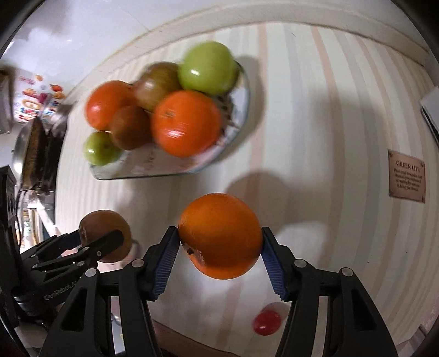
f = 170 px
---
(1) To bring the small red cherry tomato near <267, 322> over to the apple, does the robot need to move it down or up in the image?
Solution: up
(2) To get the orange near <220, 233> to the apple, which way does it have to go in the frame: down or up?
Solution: up
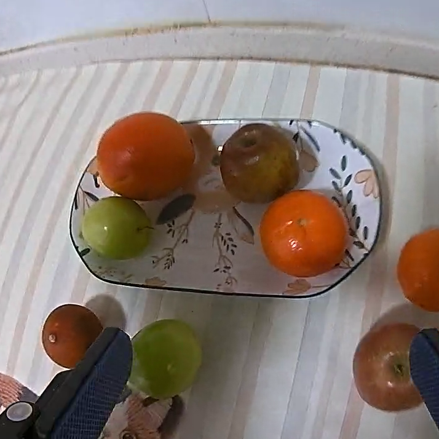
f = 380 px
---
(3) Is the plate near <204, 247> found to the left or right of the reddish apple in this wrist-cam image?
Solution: left
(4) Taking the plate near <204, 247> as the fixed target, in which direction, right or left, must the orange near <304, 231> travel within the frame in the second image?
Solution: left
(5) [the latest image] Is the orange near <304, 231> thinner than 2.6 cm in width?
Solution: nope
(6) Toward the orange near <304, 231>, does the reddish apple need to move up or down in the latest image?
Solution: up
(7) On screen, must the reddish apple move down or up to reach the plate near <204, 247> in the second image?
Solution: up
